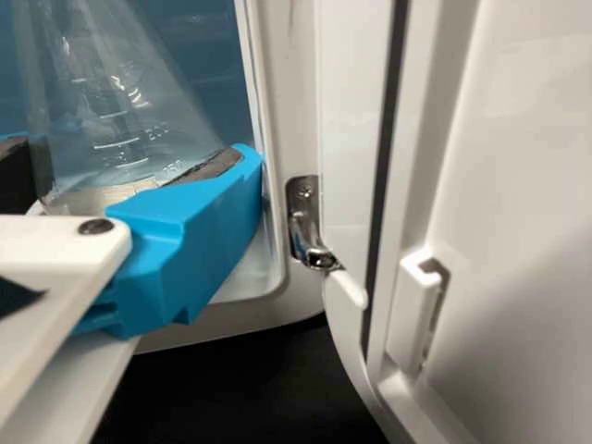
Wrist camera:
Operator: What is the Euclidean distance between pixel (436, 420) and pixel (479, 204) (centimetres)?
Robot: 6.4 centimetres
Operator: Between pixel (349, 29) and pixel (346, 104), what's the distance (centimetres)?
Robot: 1.4 centimetres
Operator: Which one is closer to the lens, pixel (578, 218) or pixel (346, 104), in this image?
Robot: pixel (578, 218)
